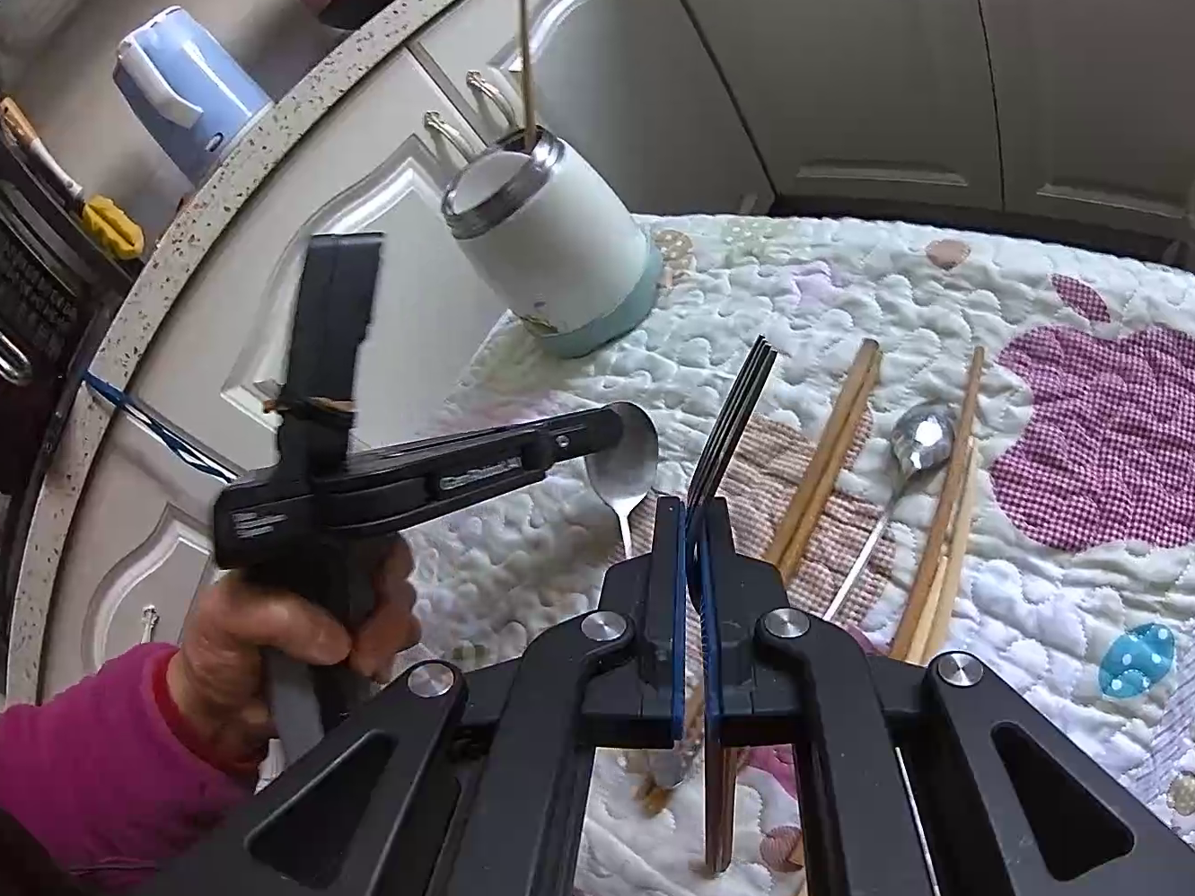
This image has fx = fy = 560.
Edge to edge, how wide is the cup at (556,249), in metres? It measures about 0.097 metres.
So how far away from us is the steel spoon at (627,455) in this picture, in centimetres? Estimated at 26.6 centimetres.
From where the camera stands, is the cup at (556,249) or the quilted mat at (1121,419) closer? The quilted mat is closest.
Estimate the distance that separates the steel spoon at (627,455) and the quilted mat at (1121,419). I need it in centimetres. ~23.6 centimetres
